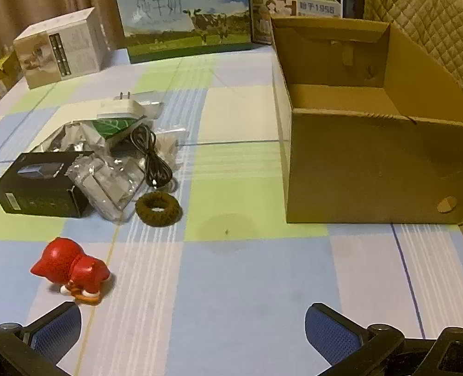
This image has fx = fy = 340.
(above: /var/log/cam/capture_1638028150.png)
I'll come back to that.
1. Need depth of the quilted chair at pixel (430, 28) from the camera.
71.7 cm
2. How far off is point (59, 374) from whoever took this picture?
6.0 cm
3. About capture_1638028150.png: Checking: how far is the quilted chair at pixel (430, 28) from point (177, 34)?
62.9 cm
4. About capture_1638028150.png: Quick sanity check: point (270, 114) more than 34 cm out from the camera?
yes
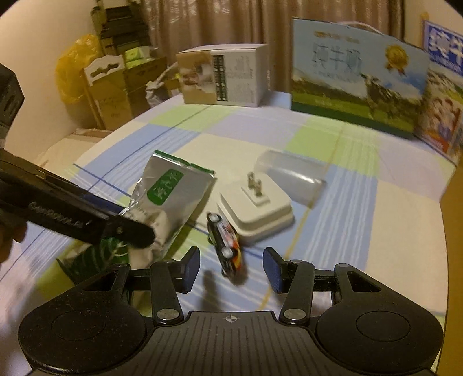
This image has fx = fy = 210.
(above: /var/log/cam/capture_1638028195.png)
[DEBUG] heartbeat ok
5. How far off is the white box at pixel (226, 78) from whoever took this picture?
40.0 cm
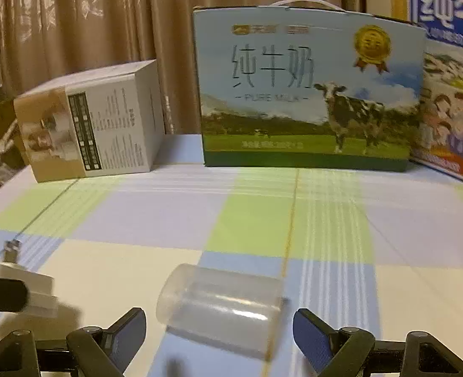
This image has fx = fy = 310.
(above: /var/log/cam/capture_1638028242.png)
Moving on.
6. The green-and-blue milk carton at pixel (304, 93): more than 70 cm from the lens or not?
no
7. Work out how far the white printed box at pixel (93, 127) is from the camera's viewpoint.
36.5 cm
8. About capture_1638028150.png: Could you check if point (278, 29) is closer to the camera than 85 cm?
yes
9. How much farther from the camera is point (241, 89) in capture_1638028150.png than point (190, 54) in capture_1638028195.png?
20.7 cm
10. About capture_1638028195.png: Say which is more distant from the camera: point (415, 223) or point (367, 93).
point (367, 93)
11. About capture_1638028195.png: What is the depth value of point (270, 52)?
105.2 cm
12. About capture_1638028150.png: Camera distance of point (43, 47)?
64.1 cm
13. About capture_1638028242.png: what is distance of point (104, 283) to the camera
22.2 cm
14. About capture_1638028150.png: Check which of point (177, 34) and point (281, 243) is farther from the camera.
point (177, 34)
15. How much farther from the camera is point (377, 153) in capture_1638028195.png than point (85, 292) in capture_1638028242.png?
6.9 cm
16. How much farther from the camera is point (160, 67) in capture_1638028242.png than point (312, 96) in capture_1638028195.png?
83.5 cm
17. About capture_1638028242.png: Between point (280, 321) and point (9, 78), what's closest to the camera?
point (280, 321)
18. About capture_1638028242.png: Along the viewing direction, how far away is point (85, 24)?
115.4 cm
